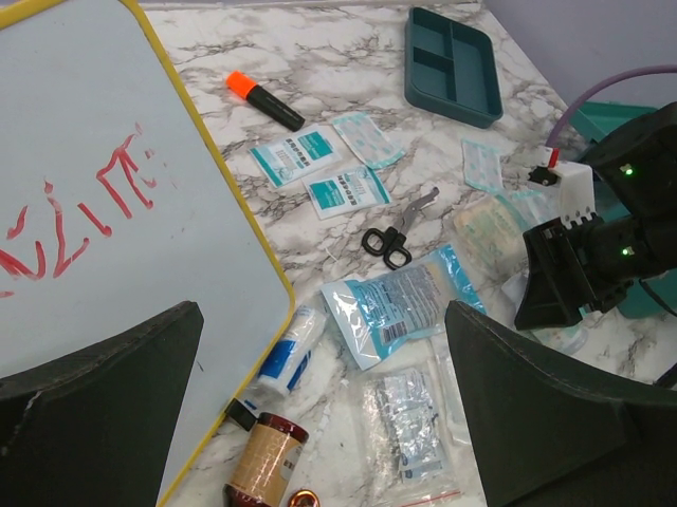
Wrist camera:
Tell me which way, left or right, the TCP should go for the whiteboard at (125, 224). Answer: Left.
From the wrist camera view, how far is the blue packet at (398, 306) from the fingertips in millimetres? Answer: Roughly 286 mm.
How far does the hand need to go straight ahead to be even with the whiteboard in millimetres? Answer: Roughly 82 mm.
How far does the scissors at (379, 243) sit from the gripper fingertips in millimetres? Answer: Roughly 336 mm.
